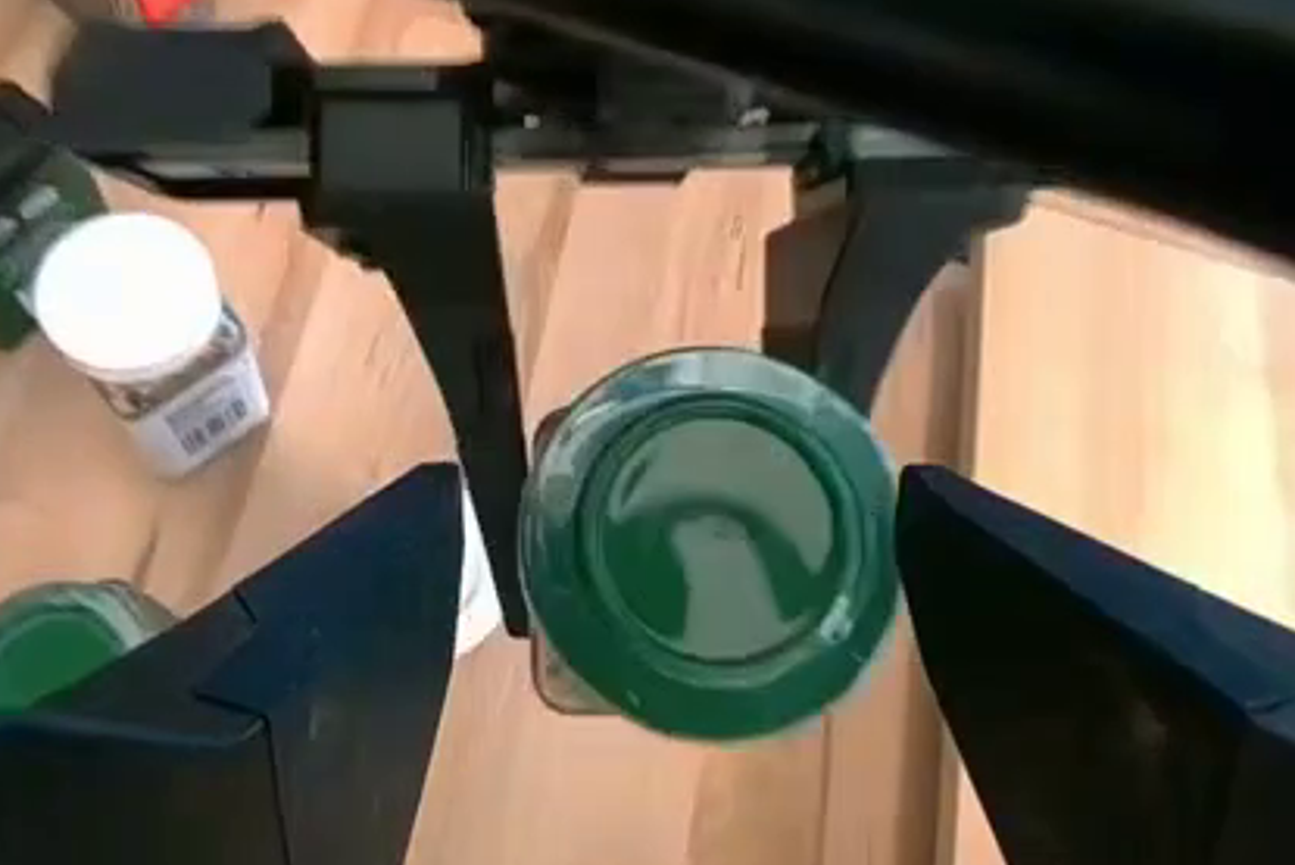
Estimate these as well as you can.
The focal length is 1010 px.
Say someone nudges the white-lidded jar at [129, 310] straight away from the middle of the picture. Would it slide right or left?
=> Left.
From which side should air be blown at the white-lidded jar to move it away from the photo's middle, right or left?
=> Right.
